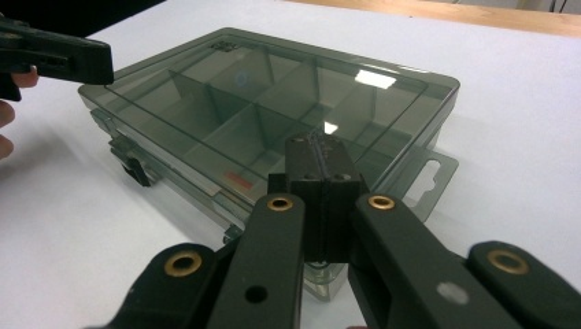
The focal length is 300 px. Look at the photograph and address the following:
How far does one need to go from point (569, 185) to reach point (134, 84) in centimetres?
28.2

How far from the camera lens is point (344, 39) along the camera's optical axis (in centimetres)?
31.4

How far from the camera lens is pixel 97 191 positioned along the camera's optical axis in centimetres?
21.1

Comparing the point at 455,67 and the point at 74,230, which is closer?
the point at 74,230

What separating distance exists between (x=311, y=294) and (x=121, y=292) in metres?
0.101

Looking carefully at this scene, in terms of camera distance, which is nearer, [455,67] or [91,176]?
[91,176]

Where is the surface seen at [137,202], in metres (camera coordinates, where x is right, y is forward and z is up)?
(-0.102, 0.198, -0.025)

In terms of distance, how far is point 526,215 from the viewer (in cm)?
15.2

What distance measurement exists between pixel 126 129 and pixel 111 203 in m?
0.057

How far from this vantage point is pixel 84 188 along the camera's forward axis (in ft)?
0.707

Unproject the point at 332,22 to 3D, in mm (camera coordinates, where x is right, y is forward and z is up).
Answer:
(49, 347, 165)

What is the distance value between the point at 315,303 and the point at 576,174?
0.525ft

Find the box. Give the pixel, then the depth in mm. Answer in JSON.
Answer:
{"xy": [274, 102], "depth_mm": 182}

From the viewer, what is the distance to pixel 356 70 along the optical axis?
0.632 ft

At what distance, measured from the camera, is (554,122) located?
7.58 inches

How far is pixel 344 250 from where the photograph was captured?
0.086 metres

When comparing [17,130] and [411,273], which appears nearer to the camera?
[411,273]

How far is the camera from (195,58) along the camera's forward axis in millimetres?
238
